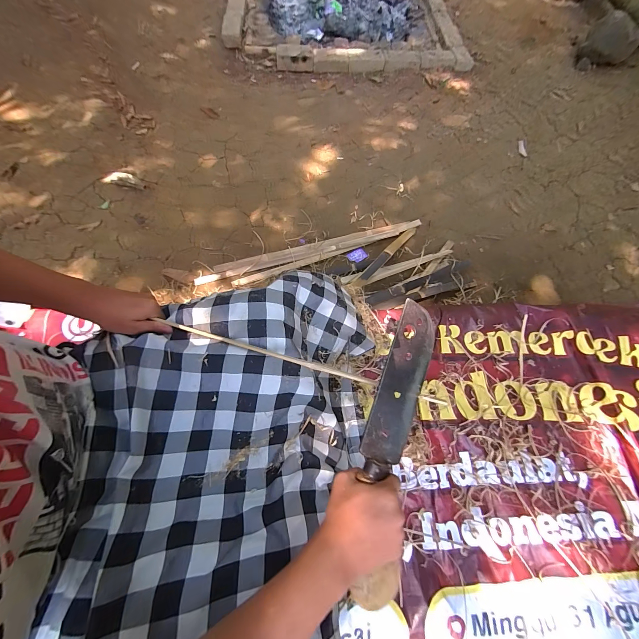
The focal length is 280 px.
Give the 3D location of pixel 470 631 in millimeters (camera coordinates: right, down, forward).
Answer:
(242, 500, 450)

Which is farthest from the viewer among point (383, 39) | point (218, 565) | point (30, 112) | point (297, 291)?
point (383, 39)

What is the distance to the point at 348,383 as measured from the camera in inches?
23.48

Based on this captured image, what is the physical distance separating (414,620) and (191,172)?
174.2 cm

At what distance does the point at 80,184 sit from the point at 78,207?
7.93 inches

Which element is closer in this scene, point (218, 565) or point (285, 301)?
point (218, 565)

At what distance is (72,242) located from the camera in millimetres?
1179

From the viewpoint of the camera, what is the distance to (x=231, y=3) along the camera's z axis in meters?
1.756

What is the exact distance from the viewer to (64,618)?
29.5 cm

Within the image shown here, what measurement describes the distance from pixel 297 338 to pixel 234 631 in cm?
33.5

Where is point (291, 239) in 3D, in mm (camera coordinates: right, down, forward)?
(-124, -351, 1229)

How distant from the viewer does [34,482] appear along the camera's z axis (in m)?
0.256

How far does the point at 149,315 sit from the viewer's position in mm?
439

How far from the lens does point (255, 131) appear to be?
58.74 inches

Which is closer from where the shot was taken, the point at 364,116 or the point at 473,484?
the point at 473,484

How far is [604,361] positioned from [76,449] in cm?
96.9

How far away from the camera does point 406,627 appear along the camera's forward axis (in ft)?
1.437

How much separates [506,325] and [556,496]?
13.79 inches

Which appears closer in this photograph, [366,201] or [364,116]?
[366,201]

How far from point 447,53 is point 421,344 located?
2111 mm

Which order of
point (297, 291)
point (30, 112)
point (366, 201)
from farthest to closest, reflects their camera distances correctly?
point (30, 112), point (366, 201), point (297, 291)

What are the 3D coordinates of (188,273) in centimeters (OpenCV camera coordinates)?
(-54.6, -19.0, 116.6)

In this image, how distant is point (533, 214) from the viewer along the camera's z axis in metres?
1.327
